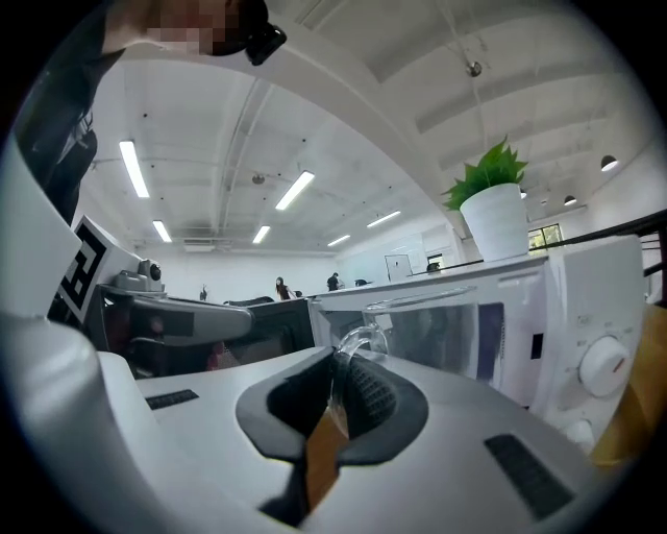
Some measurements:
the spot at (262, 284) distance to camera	232 in
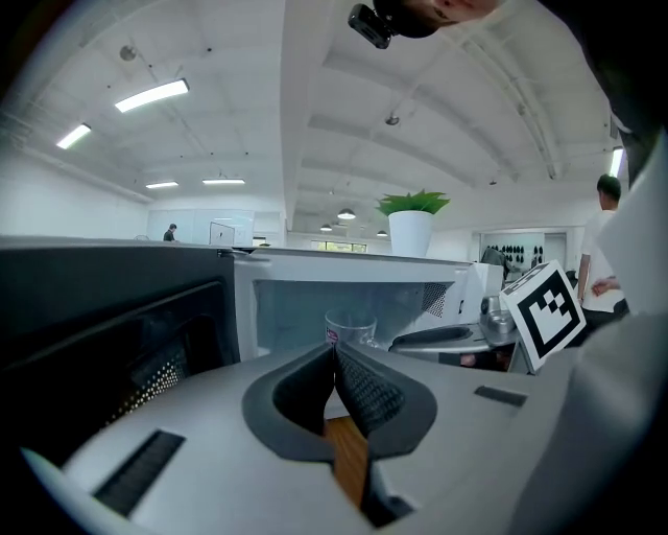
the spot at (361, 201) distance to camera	268 in
